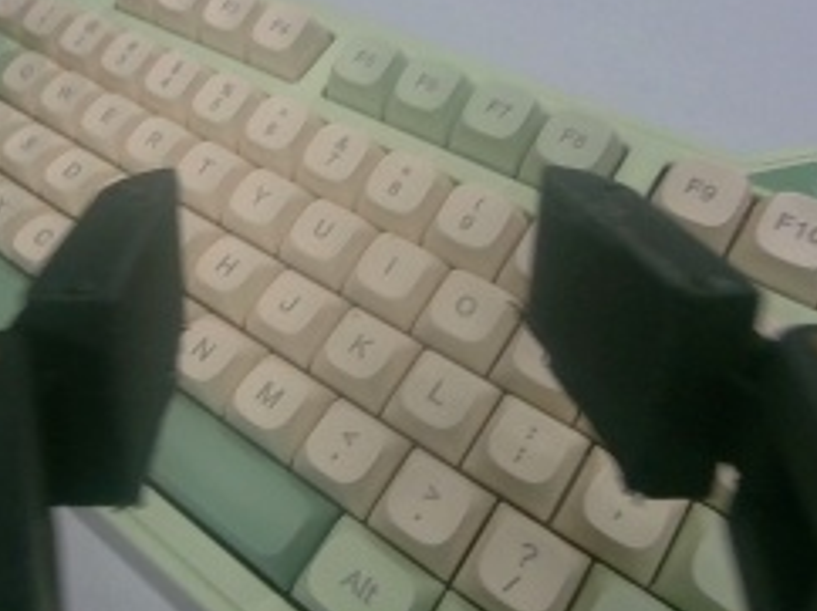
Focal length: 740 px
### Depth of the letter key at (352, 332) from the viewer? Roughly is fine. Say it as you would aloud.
Sixteen centimetres

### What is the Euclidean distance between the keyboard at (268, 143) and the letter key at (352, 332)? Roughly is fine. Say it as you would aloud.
Six centimetres

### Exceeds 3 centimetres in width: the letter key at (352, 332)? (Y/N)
N

